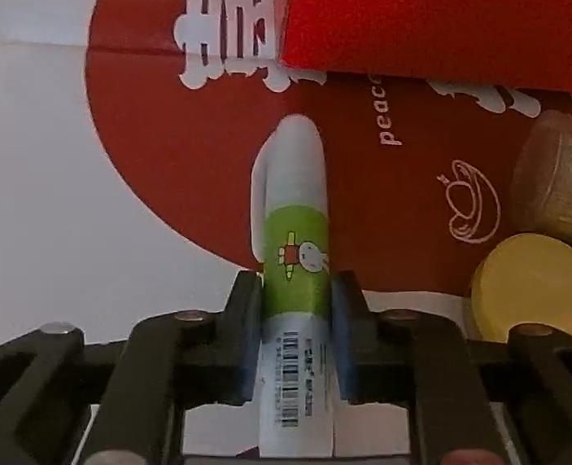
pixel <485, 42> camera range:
0.215 meters
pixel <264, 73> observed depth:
0.229 meters
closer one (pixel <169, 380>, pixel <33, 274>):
Pixel <169, 380>
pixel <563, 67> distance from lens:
0.227 meters
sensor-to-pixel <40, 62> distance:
0.220 meters
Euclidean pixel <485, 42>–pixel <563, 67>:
0.042 meters
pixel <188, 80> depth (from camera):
0.223 meters
